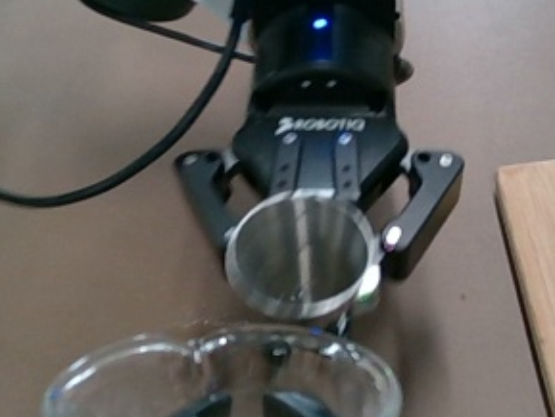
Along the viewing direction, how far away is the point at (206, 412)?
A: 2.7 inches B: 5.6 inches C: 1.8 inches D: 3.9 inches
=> B
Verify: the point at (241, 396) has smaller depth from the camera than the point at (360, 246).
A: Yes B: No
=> A
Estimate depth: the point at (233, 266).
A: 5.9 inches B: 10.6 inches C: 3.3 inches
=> B
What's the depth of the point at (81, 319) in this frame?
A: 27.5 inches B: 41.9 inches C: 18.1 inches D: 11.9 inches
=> C
